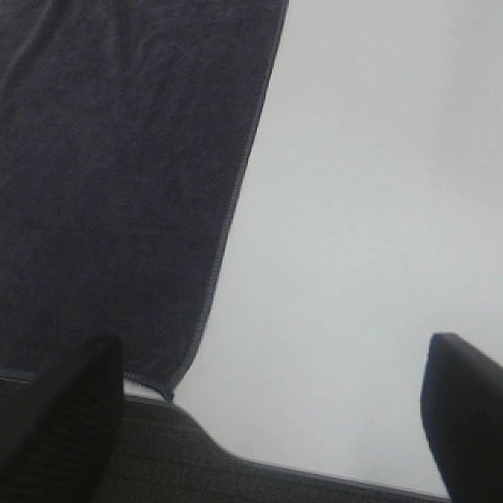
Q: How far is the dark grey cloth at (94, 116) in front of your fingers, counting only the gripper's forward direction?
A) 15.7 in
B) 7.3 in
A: A
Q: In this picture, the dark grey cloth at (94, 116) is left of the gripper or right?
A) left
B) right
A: A
